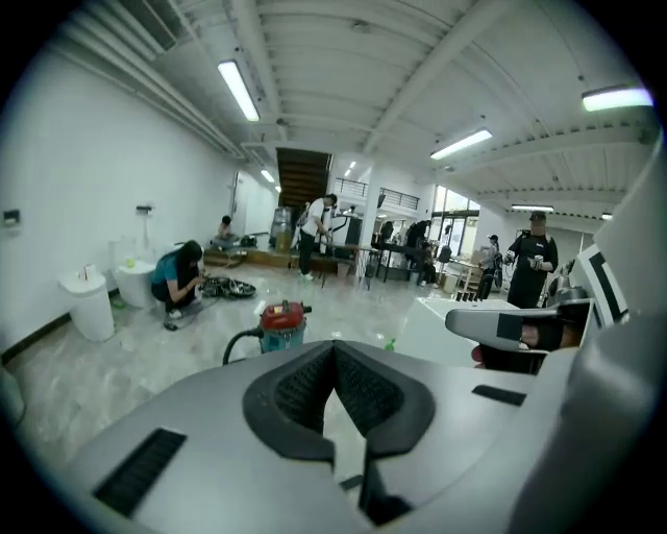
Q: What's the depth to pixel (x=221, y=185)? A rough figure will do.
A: About 3.2 m from the camera.
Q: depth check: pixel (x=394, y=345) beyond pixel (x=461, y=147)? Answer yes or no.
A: no
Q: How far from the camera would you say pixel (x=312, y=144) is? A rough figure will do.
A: 2.8 m, roughly.
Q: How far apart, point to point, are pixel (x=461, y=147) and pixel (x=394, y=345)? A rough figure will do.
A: Roughly 2.8 m in a straight line.
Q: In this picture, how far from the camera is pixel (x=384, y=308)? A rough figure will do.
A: About 2.2 m.
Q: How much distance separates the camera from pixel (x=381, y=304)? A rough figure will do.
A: Depth: 2.3 m.
